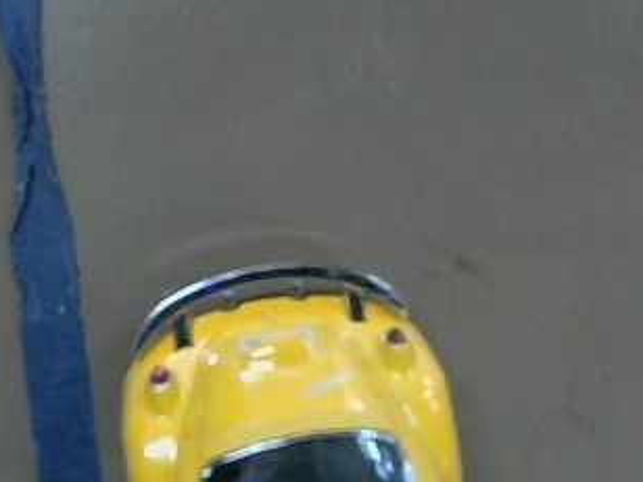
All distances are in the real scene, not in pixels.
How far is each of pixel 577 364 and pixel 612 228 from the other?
23 mm

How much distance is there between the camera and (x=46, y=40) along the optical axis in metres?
0.148

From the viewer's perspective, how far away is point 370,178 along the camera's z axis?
0.156m

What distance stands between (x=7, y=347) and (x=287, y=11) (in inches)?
2.69

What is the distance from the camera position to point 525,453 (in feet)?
0.528

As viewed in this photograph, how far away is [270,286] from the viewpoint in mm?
151

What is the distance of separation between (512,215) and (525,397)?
30mm

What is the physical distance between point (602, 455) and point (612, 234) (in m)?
0.037

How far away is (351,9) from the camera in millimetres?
154

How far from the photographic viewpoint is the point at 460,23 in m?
0.157

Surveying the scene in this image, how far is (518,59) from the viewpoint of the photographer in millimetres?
158

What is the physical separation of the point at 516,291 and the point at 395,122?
0.034 metres

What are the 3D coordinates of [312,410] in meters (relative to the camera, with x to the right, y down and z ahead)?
(-0.001, 0.022, 0.123)

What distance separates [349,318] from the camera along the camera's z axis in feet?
0.450

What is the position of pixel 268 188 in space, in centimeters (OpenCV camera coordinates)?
(-0.8, -0.8, 15.3)

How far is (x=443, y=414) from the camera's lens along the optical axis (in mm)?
134

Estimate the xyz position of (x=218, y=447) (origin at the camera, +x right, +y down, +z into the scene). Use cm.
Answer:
(-1.3, 2.6, 12.2)
